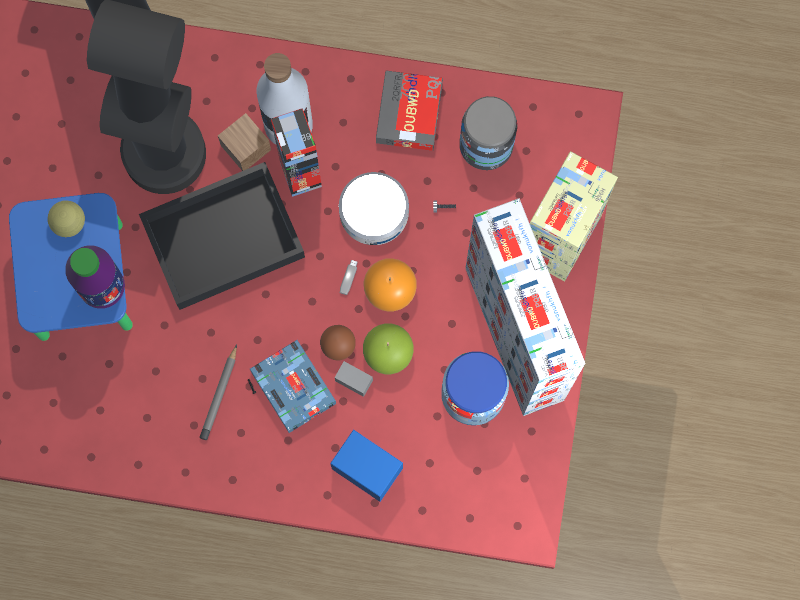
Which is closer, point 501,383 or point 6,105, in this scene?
point 501,383

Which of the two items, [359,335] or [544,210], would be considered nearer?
[544,210]

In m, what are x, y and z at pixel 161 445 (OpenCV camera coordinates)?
(-0.285, 0.174, 2.351)

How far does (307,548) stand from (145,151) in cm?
104.7

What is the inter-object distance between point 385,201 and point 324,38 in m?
1.02

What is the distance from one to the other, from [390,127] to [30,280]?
473mm

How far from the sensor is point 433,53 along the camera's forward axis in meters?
3.33

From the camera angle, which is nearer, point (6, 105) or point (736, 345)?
point (6, 105)

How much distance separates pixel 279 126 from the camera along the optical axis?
2.24 metres

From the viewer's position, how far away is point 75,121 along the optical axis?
2430mm

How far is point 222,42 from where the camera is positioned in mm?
2451

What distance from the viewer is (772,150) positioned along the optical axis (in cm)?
329.9

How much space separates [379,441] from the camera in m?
2.35

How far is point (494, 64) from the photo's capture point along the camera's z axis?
3.33 m

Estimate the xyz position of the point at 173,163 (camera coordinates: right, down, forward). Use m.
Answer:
(-0.273, -0.165, 2.368)

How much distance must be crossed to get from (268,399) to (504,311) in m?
0.34

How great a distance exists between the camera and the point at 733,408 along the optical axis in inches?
126.45
